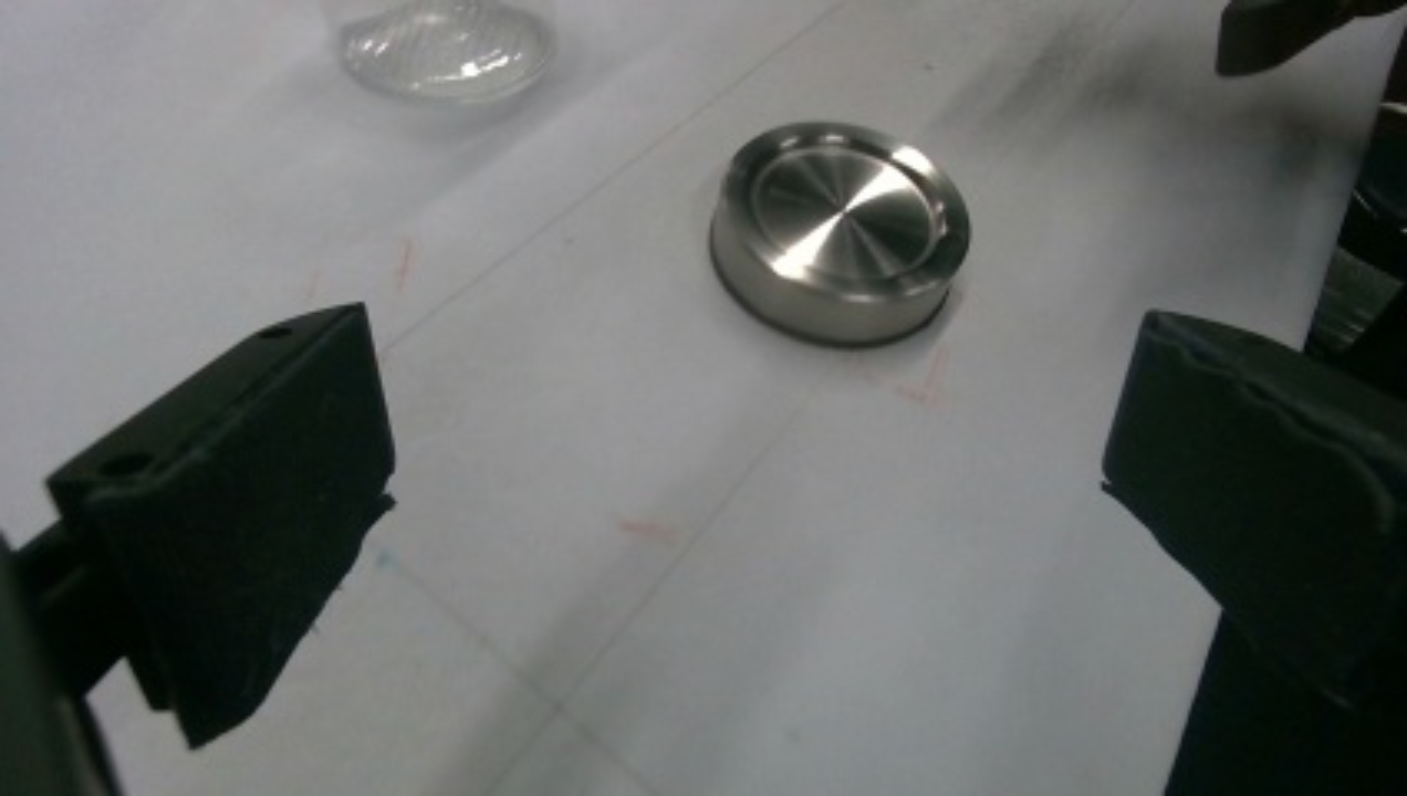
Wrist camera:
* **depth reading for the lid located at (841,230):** 20 centimeters
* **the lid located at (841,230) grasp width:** 7 centimeters
